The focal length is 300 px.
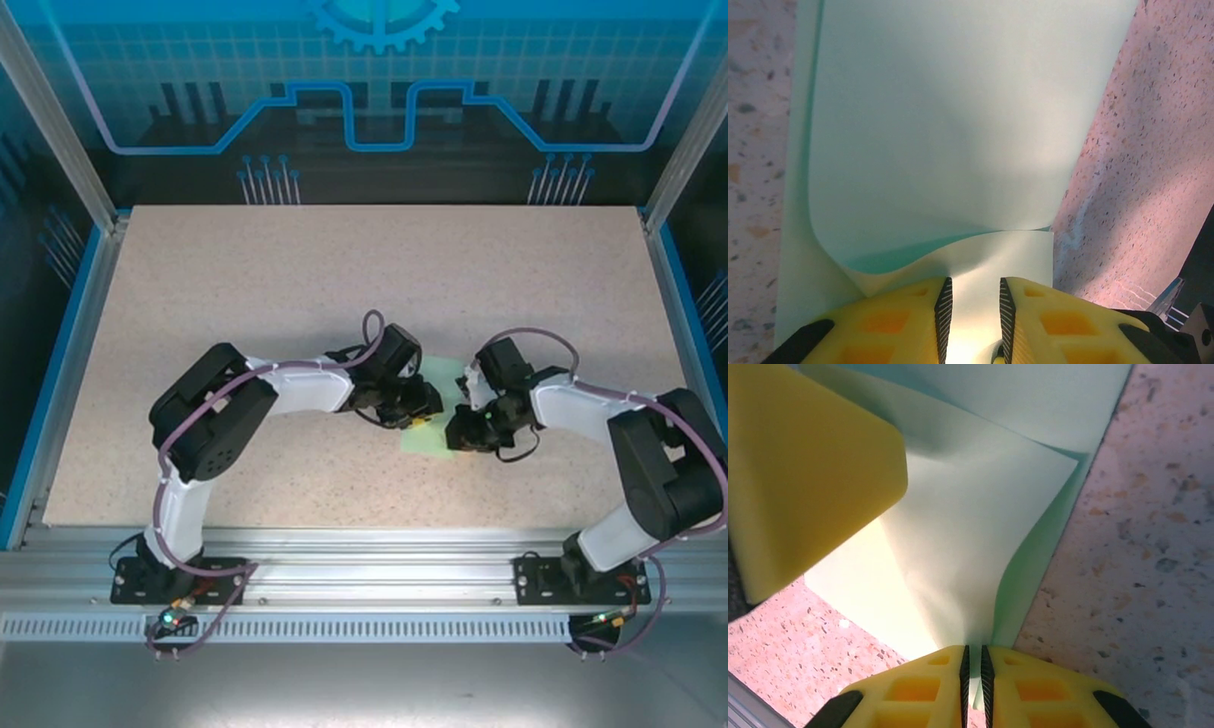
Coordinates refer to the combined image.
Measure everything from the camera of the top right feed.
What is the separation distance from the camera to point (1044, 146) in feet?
0.33

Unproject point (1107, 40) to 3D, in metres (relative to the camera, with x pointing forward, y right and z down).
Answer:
(0.101, 0.047, -0.049)

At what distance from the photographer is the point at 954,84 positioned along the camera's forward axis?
6.9 cm

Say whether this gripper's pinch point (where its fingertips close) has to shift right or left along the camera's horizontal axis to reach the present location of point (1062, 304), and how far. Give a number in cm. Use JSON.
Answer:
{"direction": "right", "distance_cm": 2.0}

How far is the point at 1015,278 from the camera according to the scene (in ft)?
0.28

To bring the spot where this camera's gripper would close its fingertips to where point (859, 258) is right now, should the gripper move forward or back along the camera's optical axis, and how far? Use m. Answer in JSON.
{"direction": "back", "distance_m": 0.022}

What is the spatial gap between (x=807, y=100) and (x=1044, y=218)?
0.09 metres

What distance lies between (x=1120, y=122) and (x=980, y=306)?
0.10m

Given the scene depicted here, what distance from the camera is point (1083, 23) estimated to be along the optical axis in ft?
0.29

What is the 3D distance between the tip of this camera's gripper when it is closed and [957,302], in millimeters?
15

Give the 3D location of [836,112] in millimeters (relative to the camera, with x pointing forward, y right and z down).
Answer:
(54, -25, -13)

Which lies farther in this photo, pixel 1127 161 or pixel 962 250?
pixel 1127 161

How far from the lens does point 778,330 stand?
6.3cm

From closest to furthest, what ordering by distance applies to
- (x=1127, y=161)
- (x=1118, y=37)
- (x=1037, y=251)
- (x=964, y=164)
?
(x=964, y=164) < (x=1118, y=37) < (x=1037, y=251) < (x=1127, y=161)

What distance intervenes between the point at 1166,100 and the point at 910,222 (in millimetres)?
153

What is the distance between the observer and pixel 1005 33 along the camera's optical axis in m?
0.07

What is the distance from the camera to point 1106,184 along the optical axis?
0.14m

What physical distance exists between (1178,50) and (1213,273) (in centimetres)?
49.9

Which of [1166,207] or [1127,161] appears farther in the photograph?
[1166,207]

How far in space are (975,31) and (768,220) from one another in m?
0.06

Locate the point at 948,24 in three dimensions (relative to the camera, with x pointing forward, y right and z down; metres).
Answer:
(0.062, -0.005, -0.033)

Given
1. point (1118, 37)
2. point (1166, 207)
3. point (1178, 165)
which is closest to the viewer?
point (1118, 37)

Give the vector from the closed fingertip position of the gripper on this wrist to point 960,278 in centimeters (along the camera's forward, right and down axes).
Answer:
(0.6, -0.5, -0.2)

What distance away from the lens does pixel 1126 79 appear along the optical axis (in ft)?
0.39

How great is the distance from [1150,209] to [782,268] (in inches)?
8.98

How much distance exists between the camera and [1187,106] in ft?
0.59
